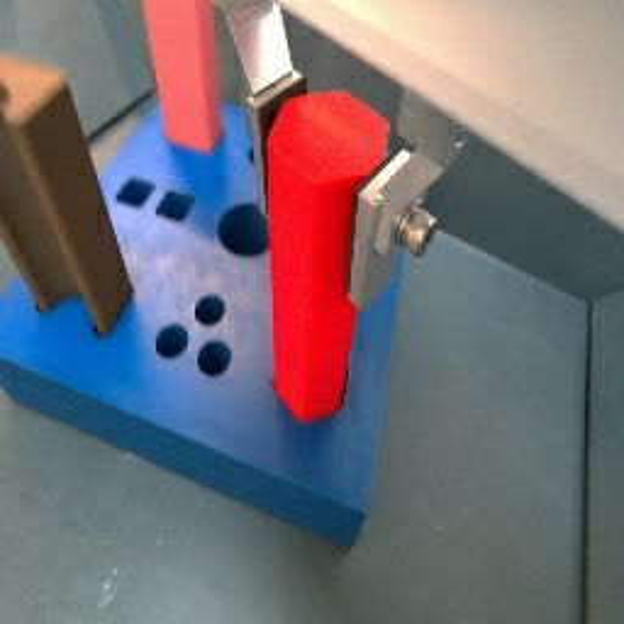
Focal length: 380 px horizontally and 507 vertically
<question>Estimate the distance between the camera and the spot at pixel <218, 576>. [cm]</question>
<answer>21.1</answer>
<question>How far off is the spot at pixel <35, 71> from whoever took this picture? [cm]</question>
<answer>16.4</answer>
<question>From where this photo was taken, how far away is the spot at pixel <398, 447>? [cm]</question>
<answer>25.4</answer>
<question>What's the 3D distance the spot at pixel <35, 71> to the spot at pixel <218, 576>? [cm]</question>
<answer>20.7</answer>
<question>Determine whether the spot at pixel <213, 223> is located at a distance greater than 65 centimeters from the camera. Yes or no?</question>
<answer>No.</answer>
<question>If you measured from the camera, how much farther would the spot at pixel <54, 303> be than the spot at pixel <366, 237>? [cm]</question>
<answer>10.6</answer>
